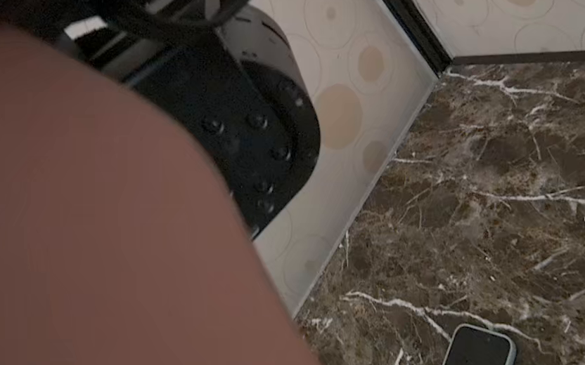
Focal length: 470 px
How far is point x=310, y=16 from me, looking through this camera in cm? approx. 76.8 cm
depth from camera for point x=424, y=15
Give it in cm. approx. 82.9 cm
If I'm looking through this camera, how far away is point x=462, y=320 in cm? approx. 54.1 cm
